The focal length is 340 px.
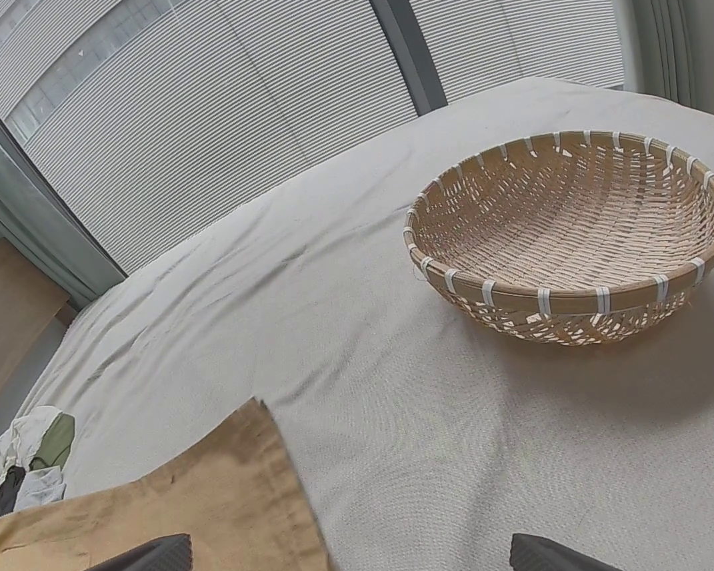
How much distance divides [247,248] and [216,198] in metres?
0.656

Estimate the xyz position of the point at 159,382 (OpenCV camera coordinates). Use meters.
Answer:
(-0.307, 0.137, 0.471)

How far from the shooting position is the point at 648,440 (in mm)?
157

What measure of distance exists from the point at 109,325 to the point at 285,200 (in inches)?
23.48

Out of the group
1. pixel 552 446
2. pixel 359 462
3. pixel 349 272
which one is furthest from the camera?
pixel 349 272

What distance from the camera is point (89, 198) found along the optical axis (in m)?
1.185

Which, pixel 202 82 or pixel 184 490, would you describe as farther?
pixel 202 82

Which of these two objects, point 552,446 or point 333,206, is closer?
point 552,446

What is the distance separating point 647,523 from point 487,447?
10.8 cm

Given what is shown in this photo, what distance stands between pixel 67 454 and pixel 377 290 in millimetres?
607

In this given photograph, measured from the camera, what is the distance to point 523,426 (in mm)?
201

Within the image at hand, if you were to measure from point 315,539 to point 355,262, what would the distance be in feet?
1.152

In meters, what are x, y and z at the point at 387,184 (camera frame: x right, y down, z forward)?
(0.058, -0.198, 0.678)

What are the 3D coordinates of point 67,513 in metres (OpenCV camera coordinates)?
(-0.374, 0.265, 0.287)

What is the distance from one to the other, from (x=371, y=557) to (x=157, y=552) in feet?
0.530

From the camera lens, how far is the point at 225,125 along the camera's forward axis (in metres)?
1.166

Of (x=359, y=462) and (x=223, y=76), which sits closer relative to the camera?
(x=359, y=462)

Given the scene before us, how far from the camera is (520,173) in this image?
387 mm

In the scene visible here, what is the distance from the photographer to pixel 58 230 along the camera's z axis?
3.547 feet

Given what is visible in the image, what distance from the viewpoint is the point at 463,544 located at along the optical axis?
0.156m

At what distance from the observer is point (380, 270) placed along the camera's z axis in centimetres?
43.7

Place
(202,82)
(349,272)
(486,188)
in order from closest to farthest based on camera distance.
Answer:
1. (486,188)
2. (349,272)
3. (202,82)

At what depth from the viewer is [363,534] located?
0.184m
